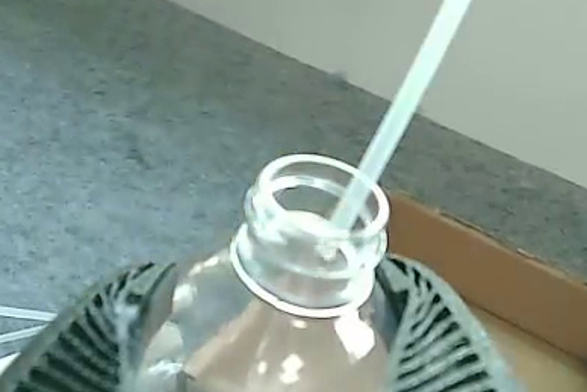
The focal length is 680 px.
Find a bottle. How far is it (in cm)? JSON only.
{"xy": [260, 379], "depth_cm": 9.5}
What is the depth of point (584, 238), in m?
0.415
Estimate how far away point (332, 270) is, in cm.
9.4
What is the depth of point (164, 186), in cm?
38.7
